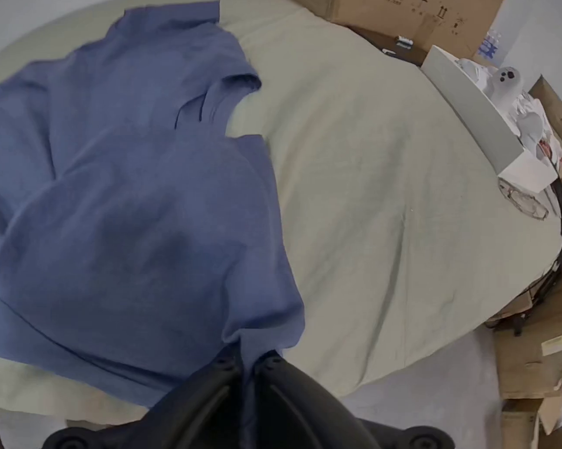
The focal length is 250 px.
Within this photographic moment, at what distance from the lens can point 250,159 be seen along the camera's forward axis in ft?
0.590

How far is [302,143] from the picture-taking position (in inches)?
8.11

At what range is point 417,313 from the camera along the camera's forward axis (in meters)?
0.156

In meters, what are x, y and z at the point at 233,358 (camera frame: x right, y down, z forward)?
(-0.018, 0.053, 0.087)

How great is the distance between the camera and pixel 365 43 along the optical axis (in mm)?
394

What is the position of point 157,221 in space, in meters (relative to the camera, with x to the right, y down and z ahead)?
(-0.076, -0.003, 0.140)

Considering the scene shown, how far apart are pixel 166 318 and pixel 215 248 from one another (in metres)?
0.050

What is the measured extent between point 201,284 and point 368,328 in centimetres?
10.8

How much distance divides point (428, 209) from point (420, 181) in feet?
0.101

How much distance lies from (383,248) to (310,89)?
19.0 centimetres

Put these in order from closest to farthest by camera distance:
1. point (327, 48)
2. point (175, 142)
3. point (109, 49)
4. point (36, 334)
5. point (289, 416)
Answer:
point (289, 416), point (36, 334), point (175, 142), point (109, 49), point (327, 48)

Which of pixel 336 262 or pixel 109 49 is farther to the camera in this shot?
pixel 109 49

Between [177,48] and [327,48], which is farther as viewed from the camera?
[327,48]

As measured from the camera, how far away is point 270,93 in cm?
23.5

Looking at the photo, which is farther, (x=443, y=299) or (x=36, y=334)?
(x=443, y=299)

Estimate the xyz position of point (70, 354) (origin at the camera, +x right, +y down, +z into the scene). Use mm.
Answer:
(-126, 78, 97)

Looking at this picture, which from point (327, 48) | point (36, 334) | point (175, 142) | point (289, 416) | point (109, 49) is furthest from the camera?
point (327, 48)

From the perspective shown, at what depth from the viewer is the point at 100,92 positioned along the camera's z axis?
18.8cm

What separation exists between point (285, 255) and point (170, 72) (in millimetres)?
228

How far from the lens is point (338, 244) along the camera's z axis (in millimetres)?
168

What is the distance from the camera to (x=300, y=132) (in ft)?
0.697

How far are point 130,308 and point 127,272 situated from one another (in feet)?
0.072

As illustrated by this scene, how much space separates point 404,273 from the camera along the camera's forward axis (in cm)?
16.9
